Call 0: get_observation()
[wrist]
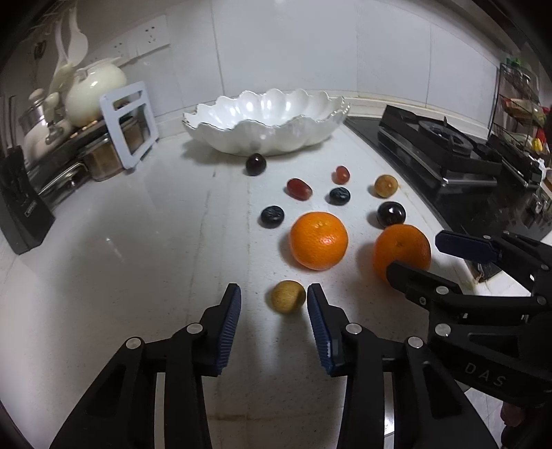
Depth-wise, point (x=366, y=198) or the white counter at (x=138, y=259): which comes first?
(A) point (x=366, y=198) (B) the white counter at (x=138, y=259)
B
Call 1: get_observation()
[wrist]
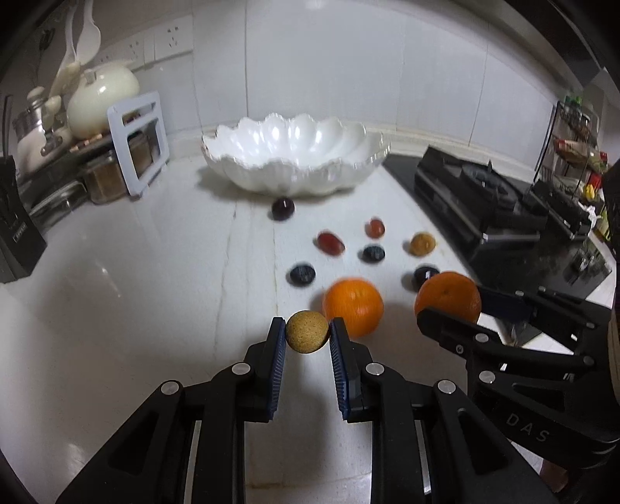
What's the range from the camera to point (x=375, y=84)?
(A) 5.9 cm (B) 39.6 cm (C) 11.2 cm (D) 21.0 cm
B
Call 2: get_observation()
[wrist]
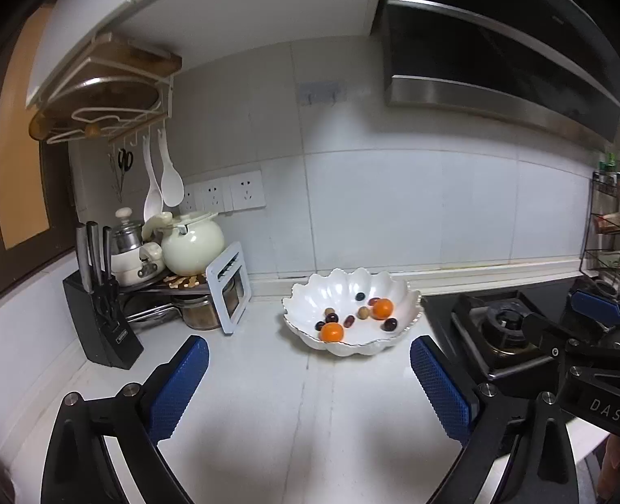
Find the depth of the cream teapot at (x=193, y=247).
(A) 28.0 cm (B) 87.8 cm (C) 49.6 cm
C
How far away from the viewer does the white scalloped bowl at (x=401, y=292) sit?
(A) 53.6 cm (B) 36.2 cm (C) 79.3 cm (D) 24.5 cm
A
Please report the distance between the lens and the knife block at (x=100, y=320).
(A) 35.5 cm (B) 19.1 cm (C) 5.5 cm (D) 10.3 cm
A
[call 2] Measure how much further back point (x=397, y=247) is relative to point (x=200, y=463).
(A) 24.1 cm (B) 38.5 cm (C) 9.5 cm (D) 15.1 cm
B
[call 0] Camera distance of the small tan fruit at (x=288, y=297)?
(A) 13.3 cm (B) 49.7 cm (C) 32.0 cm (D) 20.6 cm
A
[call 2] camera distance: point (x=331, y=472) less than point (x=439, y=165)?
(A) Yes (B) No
A
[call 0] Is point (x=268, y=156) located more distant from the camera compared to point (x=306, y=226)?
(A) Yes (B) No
A
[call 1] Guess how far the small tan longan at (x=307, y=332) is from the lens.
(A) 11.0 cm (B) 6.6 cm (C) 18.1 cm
A
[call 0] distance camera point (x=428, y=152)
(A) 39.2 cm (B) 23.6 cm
B
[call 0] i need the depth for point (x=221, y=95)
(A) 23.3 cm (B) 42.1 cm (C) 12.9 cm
B
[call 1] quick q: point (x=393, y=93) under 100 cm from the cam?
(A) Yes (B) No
A
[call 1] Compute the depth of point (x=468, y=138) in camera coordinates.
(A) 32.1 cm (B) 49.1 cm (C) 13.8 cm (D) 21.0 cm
B
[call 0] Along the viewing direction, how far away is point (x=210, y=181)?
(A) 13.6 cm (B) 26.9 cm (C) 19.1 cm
B
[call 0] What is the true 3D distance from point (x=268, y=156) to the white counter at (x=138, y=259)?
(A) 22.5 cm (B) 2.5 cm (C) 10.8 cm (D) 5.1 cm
A
